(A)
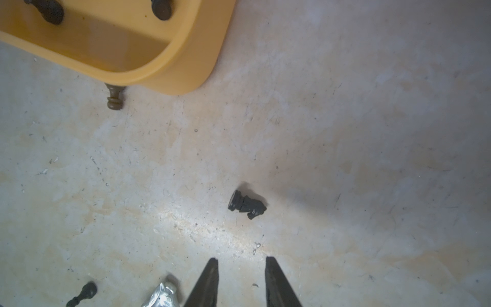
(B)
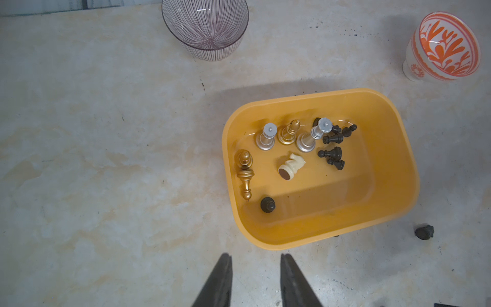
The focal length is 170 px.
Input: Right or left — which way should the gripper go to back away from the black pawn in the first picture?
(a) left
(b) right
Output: b
